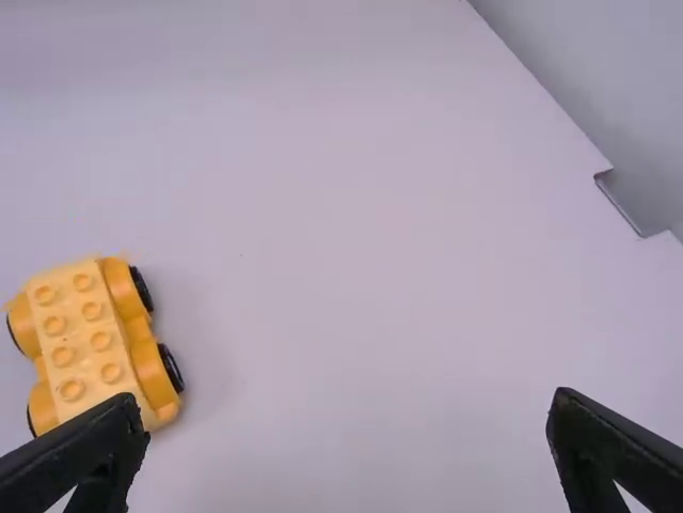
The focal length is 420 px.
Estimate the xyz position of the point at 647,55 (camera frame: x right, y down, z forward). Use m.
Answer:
(0.243, -0.165, 0.332)

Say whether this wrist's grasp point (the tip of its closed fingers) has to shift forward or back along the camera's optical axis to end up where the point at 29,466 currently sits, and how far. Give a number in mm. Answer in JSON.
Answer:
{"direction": "back", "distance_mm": 32}

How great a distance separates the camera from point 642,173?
358 mm

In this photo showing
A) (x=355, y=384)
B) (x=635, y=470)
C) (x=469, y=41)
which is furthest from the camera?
(x=469, y=41)

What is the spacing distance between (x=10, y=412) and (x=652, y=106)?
1.573 feet

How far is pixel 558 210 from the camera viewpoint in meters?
0.322

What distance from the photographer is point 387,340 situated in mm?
249

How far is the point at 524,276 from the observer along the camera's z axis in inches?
11.28

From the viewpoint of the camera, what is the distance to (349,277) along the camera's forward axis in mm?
266

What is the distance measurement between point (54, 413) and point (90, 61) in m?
0.275

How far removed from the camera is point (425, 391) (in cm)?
23.8

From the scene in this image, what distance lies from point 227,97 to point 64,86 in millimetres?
117

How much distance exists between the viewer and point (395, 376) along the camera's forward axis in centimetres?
23.9

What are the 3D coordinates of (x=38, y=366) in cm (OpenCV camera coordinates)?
(-14.1, 4.8, 19.2)

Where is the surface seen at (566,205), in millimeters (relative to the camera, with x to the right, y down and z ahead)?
(175, -44, 325)

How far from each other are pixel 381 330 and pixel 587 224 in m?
0.191

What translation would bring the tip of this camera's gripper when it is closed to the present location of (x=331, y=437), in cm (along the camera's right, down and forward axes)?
(-0.7, 5.7, 12.4)

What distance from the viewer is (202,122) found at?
0.308 metres

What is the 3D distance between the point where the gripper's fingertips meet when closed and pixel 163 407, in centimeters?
13.5

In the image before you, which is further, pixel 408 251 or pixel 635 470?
pixel 408 251

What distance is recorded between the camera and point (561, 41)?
1.282ft

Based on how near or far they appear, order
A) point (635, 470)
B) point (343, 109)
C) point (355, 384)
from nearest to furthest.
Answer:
point (635, 470)
point (355, 384)
point (343, 109)

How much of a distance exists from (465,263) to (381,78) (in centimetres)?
18.7

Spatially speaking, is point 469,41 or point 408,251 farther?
point 469,41

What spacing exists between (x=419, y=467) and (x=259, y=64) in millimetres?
321

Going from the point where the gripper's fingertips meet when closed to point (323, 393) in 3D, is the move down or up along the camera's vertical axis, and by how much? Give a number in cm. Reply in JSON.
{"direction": "down", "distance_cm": 3.7}

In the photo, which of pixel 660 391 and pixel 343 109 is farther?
pixel 343 109
